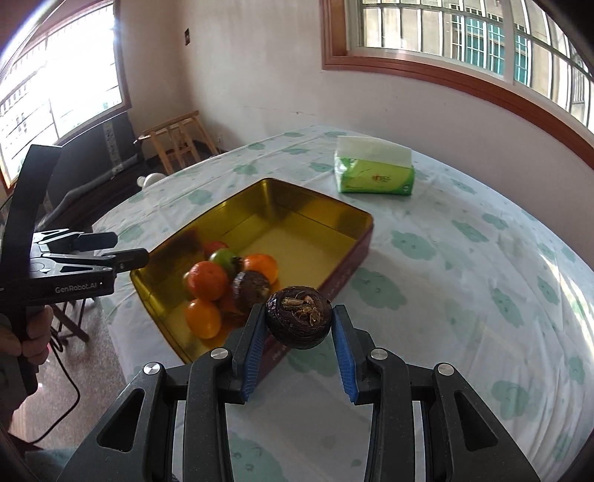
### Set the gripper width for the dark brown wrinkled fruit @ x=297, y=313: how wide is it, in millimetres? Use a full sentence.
In reality, the dark brown wrinkled fruit @ x=297, y=313 is 33 millimetres wide.

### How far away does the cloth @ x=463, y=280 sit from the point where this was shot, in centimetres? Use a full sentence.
Along the camera's viewing axis, the cloth @ x=463, y=280 is 23.1 centimetres out.

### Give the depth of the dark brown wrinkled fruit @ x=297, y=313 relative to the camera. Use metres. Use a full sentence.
The distance from the camera to the dark brown wrinkled fruit @ x=297, y=313 is 0.108 metres.

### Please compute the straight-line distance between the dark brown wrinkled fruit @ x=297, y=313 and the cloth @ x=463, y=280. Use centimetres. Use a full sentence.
A string stretched from the dark brown wrinkled fruit @ x=297, y=313 to the cloth @ x=463, y=280 would measure 24.2 centimetres.

